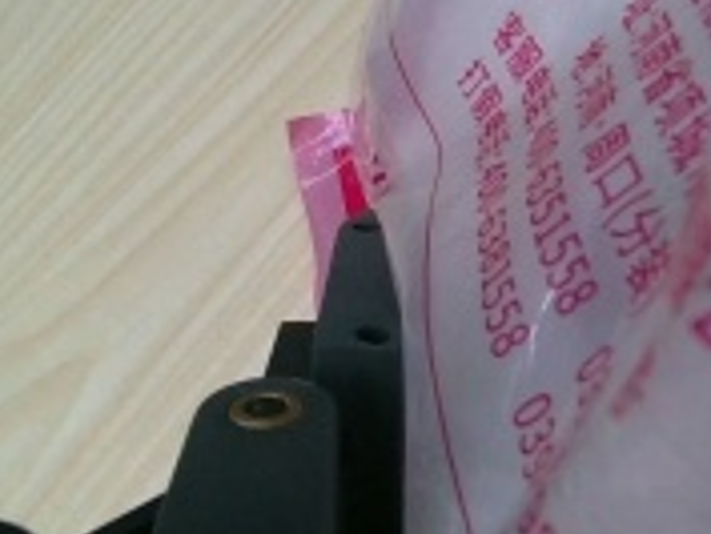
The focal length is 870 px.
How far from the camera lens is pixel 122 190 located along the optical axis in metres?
0.211

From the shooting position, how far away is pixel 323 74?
0.646ft

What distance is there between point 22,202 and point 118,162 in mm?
30

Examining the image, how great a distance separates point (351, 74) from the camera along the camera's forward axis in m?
0.192

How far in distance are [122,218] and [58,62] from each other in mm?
68

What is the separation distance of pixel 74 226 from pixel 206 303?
0.050 m

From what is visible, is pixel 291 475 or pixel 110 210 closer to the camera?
pixel 291 475

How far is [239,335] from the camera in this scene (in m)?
0.175

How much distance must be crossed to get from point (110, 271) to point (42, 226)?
0.030 meters

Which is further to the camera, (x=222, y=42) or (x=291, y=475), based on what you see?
(x=222, y=42)

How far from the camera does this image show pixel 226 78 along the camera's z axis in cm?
21.2

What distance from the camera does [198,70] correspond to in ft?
0.716

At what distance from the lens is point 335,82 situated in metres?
0.194

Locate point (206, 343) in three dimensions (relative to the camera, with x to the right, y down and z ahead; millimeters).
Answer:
(-29, 15, 178)

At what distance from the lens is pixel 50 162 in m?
0.229

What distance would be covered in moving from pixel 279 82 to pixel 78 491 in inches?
3.87

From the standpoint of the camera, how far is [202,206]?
0.643 ft

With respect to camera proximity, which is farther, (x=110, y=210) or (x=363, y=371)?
(x=110, y=210)

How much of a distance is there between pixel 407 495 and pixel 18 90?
0.209 metres

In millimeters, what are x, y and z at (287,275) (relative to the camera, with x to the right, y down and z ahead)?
(-13, 2, 176)

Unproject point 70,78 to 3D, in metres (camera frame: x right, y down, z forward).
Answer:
(-0.076, -0.051, 0.241)
